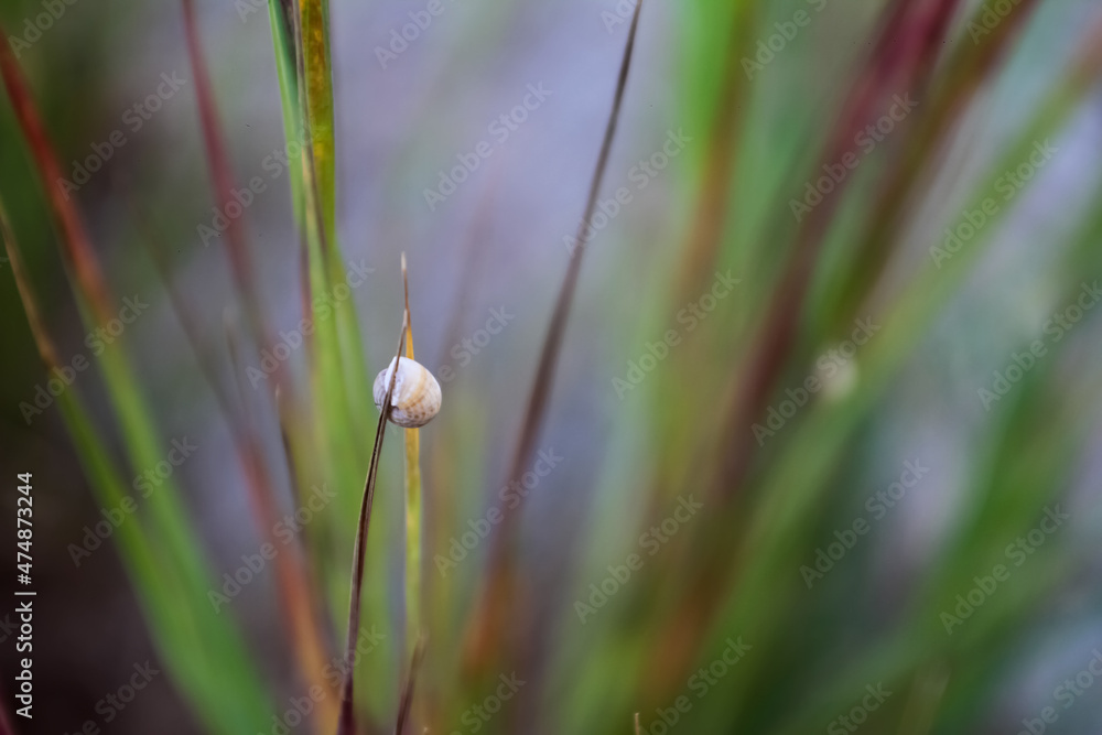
i need the depth for the vertical plant stalk @ (412, 504)
No need to be exact. Answer in a sentence.
It's about 16 cm away.
Distance from camera: which is greater, the white snail shell @ (409, 393) or the surface at (1054, 73)? Answer in a sentence.
It's the surface at (1054, 73).
What's the camera's distance to the surface at (636, 148)? No need to be exact. Answer in a sentence.
It's 24 cm away.
